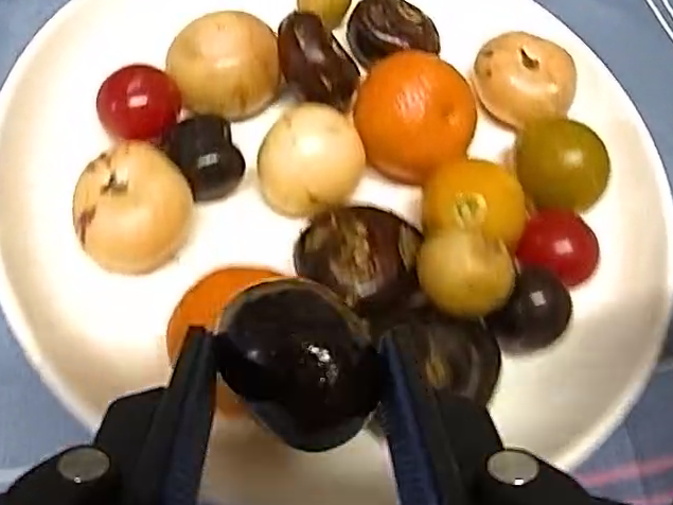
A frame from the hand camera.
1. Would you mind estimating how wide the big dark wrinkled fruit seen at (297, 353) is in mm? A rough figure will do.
33
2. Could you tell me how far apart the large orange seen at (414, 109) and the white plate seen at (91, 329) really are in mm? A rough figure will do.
130
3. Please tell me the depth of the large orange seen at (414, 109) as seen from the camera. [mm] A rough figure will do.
223
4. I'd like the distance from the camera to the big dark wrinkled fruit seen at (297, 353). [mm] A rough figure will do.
109
